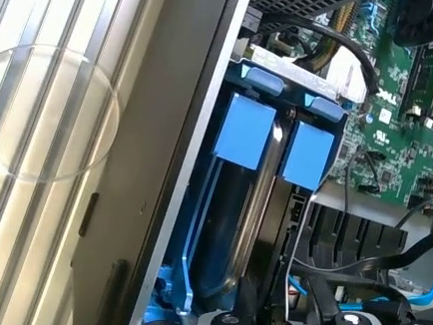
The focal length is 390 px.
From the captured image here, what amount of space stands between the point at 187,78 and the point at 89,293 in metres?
0.114

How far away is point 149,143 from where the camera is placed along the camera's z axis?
18.0cm

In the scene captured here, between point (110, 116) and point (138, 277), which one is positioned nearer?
point (138, 277)

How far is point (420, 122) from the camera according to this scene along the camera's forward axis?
0.358m

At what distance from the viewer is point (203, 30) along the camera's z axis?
0.507 feet

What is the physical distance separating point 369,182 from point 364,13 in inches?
6.08

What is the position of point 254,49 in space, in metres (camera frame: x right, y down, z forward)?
(0.015, -0.046, 0.157)

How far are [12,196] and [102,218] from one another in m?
0.092

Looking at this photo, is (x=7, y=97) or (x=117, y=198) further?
(x=7, y=97)

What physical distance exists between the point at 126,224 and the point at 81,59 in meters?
0.167

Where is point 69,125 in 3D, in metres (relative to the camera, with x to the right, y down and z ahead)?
(-0.105, -0.027, 0.290)

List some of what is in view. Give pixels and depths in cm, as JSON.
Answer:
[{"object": "disk", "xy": [222, 234], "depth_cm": 17.9}]

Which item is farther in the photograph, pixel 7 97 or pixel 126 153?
pixel 7 97

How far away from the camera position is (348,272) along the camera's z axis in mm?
226

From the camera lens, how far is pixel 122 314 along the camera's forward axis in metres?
0.138

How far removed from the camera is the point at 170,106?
0.166 metres

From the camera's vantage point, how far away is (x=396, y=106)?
1.189ft

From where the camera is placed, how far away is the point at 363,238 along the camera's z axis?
26.7 cm
